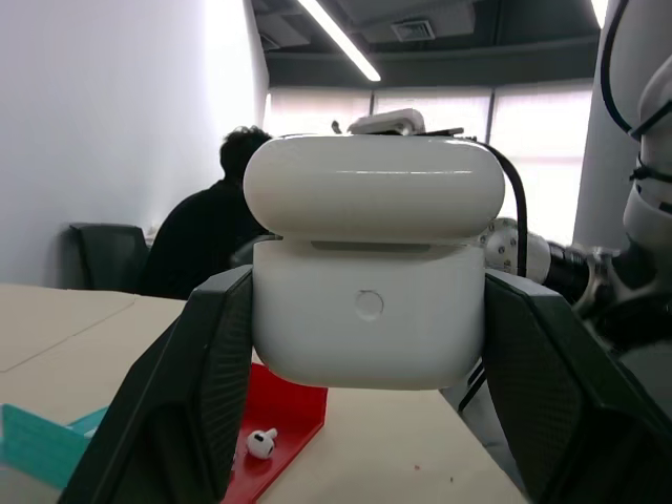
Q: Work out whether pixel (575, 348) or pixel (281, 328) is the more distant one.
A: pixel (281, 328)
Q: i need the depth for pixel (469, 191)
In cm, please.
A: about 8 centimeters
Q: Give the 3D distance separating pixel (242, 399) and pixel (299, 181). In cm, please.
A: about 4 centimeters
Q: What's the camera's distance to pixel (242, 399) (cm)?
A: about 8 centimeters
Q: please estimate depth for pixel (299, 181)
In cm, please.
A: about 8 centimeters
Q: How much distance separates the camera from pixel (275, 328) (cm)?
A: about 9 centimeters
